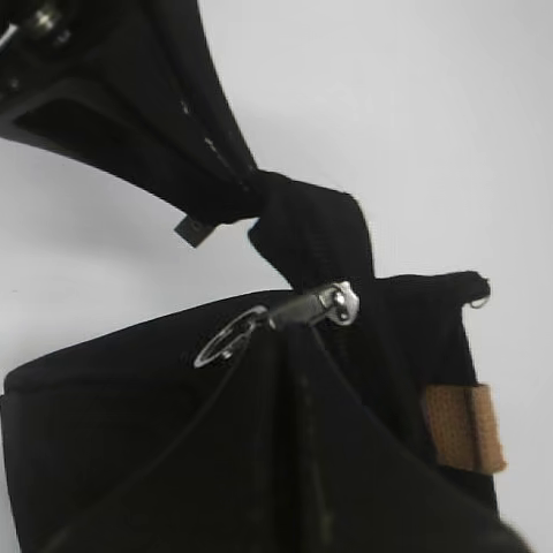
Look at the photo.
Compute the lateral displacement of the bag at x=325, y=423 from the center of the fingertips. Report lengths in centimeters. -> 0.5 centimetres to the right
What distance separates the bag from the camera (centimeters)? -> Approx. 8.2 centimetres
